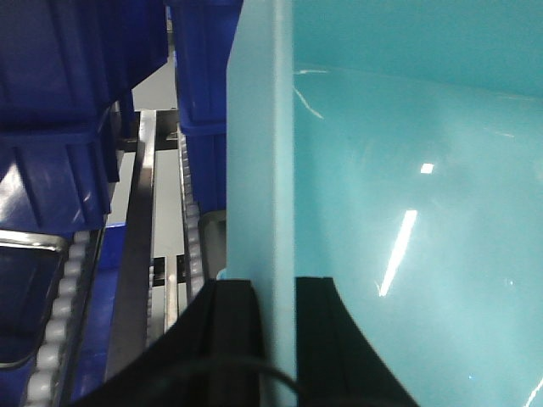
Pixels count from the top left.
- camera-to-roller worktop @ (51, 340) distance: 50 cm
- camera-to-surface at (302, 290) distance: 10 cm
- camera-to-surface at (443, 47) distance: 24 cm
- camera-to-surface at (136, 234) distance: 63 cm
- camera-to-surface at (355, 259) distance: 21 cm
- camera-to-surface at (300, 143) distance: 23 cm
